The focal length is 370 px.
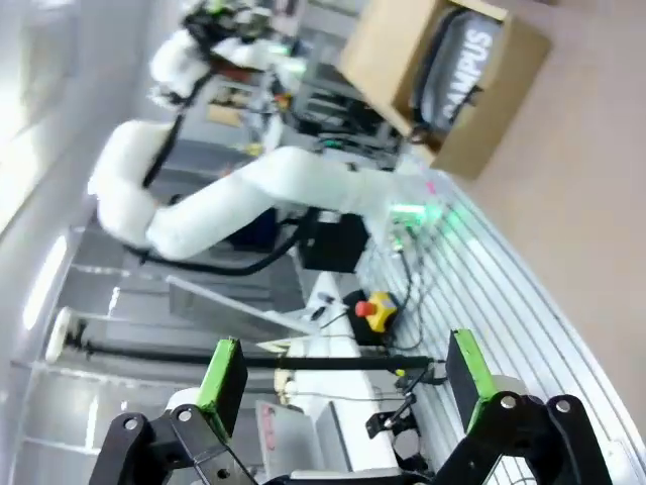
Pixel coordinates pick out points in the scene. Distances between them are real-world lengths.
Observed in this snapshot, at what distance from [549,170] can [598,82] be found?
0.423ft

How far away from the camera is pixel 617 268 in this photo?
0.29 m

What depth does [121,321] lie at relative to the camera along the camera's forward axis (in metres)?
2.92

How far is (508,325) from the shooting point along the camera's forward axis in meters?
0.59

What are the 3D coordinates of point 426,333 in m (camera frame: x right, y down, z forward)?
(0.236, 0.191, 0.802)

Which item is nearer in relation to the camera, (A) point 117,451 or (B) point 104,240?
(A) point 117,451

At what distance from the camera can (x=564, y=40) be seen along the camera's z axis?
344 mm

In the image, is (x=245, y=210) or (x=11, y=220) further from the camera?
(x=11, y=220)

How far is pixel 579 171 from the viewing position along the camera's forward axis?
34.1 centimetres

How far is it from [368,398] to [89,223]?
400.3 centimetres

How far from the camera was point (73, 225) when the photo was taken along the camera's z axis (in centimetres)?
319.1

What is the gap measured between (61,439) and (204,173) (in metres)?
4.19

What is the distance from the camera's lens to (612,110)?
0.29 meters

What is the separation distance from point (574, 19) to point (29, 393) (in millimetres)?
3268

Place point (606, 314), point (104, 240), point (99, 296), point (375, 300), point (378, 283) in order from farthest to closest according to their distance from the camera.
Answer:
1. point (104, 240)
2. point (99, 296)
3. point (378, 283)
4. point (375, 300)
5. point (606, 314)

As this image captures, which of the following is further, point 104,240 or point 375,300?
point 104,240

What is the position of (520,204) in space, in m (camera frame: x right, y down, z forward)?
(0.256, -0.059, 0.428)

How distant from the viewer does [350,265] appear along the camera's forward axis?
8.132 ft

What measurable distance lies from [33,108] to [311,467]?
2766 millimetres

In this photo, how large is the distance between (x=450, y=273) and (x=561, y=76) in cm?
48.0

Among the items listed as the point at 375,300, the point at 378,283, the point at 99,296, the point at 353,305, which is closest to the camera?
the point at 375,300

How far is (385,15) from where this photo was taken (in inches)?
23.14

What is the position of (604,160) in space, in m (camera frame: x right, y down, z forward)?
(0.306, -0.097, 0.309)
